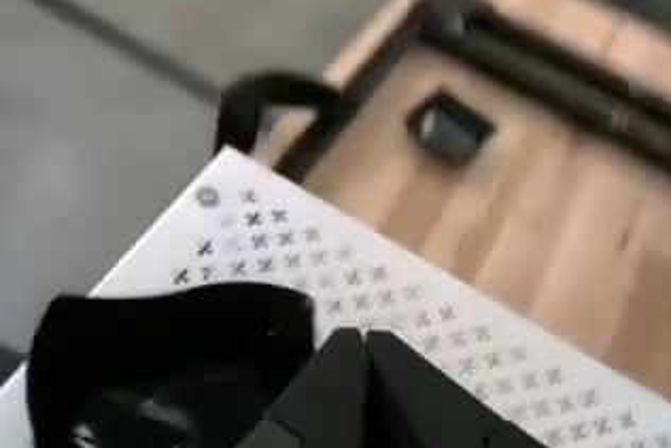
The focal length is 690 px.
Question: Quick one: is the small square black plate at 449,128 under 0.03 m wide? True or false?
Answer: false

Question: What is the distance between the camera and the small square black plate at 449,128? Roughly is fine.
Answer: 21 in

